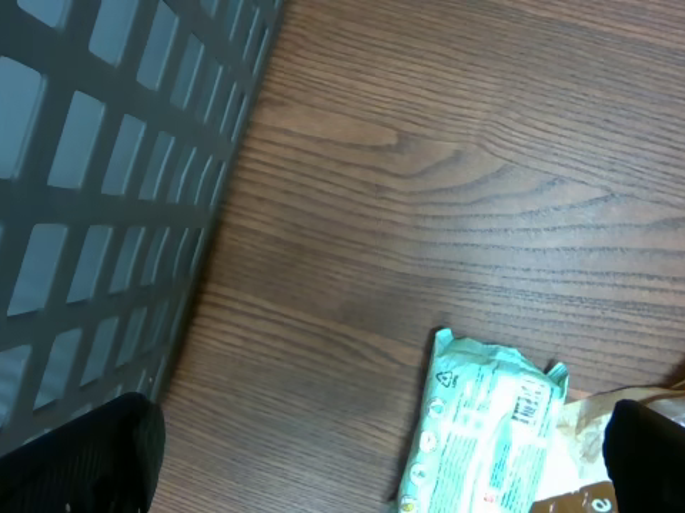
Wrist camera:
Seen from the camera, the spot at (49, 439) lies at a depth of 74 mm.
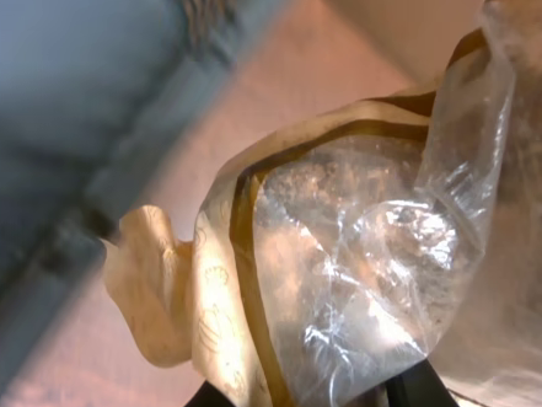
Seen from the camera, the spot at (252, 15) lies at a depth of 482 mm.
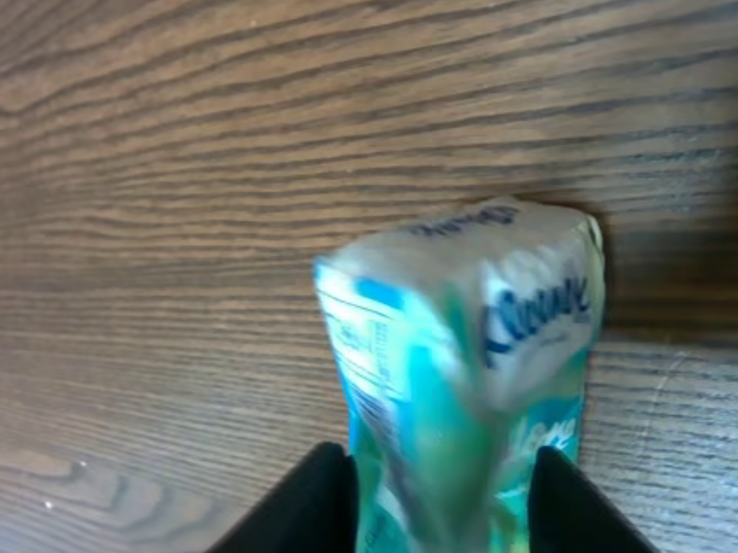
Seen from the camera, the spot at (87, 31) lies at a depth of 178 mm.
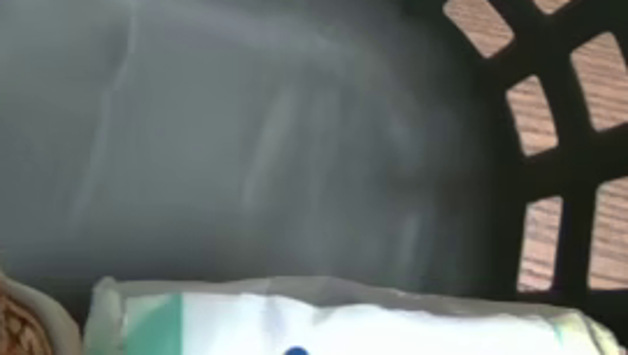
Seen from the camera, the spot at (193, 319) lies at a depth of 64 mm.
